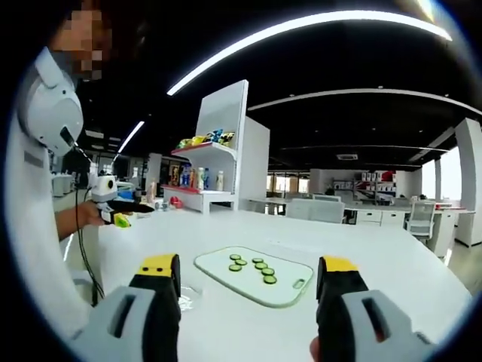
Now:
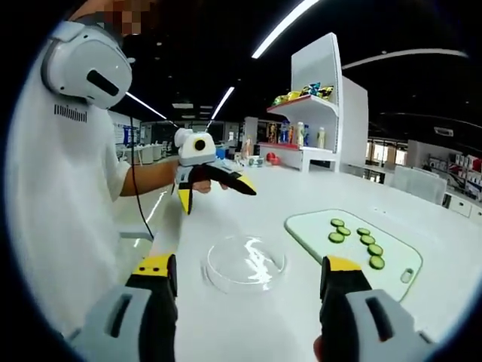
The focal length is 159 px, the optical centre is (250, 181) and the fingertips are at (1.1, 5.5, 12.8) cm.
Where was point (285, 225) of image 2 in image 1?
[195, 263]
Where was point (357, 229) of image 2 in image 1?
[252, 259]
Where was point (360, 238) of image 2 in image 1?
[254, 265]
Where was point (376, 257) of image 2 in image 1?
[268, 276]
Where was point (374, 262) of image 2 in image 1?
[267, 280]
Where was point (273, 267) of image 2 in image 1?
[192, 293]
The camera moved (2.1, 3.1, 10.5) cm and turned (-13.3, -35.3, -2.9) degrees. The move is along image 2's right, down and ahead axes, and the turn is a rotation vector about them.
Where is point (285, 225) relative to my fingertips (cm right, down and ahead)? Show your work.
Same point in image 1: (195, 263)
Lens distortion: too large to triangulate
Estimated depth ≈ 31.0 cm
Right of the camera ≈ 7.1 cm
Down from the camera ≈ 9.1 cm
From the fingertips = (right, down, depth) − fingertips = (7.1, 9.1, 31.0) − (1.1, 5.5, 12.8) = (6.0, 3.6, 18.2) cm
Would closing now pinch that exact spot? no
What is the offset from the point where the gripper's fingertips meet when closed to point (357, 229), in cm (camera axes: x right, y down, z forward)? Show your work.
Same point in image 1: (252, 259)
Lens distortion: too large to triangulate
Estimated depth ≈ 27.2 cm
Right of the camera ≈ 22.6 cm
Down from the camera ≈ 10.3 cm
From the fingertips = (right, down, depth) − fingertips = (22.6, 10.3, 27.2) − (1.1, 5.5, 12.8) = (21.5, 4.8, 14.4) cm
Would closing now pinch that exact spot? no
